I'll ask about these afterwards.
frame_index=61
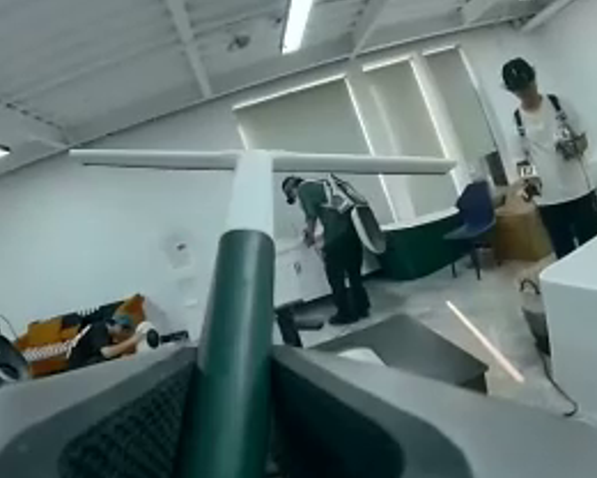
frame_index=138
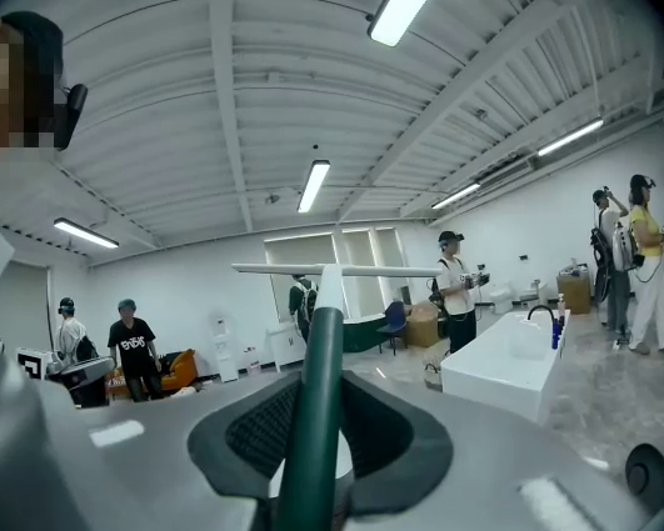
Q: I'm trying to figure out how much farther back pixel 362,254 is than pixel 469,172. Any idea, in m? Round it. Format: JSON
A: {"answer_m": 1.8}
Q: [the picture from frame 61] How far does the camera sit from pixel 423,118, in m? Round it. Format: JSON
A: {"answer_m": 4.4}
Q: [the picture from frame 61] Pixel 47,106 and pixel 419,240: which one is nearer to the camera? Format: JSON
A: {"answer": "pixel 47,106"}
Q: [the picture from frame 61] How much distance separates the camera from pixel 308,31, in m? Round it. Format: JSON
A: {"answer_m": 3.3}
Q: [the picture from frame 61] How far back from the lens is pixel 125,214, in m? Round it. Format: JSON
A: {"answer_m": 3.8}
